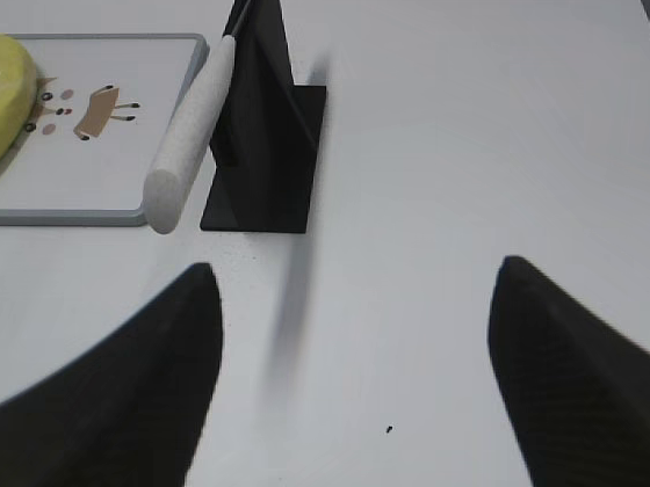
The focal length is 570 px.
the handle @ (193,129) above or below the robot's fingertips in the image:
above
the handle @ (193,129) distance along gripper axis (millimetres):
168
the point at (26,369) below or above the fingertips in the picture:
below
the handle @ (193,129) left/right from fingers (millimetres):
left: 77
